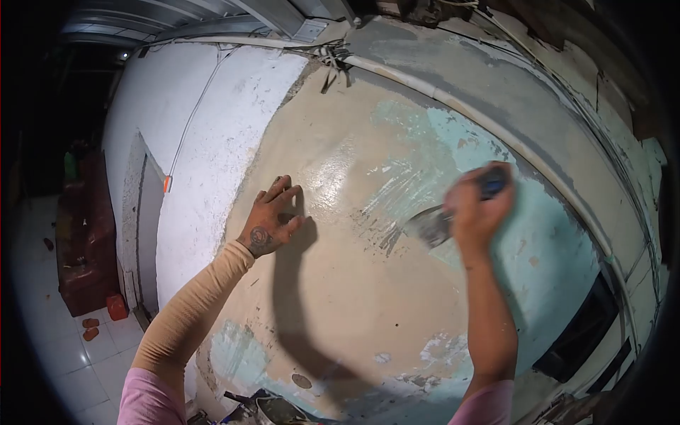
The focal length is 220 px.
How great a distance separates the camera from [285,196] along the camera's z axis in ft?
1.26

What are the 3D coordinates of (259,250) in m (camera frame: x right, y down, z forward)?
(-0.133, 0.058, 0.335)

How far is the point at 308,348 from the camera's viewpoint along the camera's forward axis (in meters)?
0.46

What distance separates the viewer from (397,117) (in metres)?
0.36

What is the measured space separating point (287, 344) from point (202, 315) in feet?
0.99

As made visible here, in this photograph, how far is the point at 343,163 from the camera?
39.2 cm

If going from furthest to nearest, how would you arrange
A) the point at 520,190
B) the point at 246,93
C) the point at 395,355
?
1. the point at 246,93
2. the point at 395,355
3. the point at 520,190

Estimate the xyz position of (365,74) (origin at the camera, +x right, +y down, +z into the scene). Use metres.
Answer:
(0.048, -0.278, 0.365)

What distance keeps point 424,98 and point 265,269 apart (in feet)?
1.59

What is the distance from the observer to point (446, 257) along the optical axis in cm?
34.8

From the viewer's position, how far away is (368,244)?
0.39 metres

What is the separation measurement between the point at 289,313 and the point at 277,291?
0.06m

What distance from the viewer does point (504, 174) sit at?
0.630 feet

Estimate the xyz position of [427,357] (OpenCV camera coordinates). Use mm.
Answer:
(185, 307, 369)

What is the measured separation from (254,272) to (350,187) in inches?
11.98

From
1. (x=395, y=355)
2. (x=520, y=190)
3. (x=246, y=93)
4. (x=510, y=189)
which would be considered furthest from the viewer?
(x=246, y=93)

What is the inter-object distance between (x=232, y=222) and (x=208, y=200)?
0.12 metres

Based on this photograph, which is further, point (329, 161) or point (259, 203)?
point (329, 161)

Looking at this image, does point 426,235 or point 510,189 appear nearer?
point 510,189

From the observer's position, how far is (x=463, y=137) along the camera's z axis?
322mm

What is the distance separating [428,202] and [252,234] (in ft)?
0.98

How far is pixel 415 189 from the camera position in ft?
1.17

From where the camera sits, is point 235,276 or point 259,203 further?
point 259,203
